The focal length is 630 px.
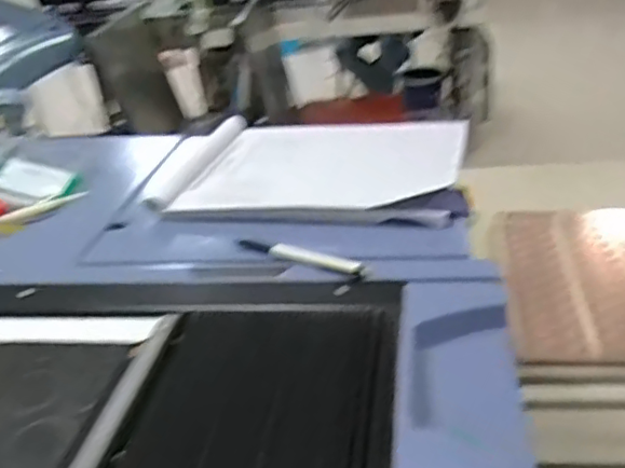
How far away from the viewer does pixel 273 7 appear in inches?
98.59

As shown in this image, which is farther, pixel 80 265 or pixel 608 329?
pixel 608 329

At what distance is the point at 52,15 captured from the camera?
2.376 metres

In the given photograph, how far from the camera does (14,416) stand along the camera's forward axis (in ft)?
1.396

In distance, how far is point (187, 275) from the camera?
0.547 metres

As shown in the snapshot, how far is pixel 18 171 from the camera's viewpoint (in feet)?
2.622

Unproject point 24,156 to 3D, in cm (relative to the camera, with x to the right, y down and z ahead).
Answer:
(-37.4, -10.0, 82.7)

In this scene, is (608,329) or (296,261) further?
(608,329)

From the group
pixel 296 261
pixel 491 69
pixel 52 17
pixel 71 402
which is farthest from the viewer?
pixel 491 69

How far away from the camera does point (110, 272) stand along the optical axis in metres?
0.562

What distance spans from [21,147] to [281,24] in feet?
6.191

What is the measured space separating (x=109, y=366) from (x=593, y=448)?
1270 mm

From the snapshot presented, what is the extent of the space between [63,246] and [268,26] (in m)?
2.114

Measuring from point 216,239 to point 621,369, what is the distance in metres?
0.459

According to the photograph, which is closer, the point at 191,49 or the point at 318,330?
the point at 318,330

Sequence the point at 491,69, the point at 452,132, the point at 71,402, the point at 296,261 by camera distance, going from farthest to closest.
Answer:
the point at 491,69
the point at 452,132
the point at 296,261
the point at 71,402

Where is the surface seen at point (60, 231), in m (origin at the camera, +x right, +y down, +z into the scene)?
(-0.257, -0.003, 0.649)

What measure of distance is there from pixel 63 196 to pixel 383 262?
15.57 inches

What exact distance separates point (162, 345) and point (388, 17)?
2.235 metres

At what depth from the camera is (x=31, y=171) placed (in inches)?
31.22

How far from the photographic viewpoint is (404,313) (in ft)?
1.543

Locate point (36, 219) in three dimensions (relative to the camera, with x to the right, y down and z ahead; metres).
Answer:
(-0.297, -0.016, 0.684)

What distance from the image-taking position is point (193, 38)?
2.507 metres
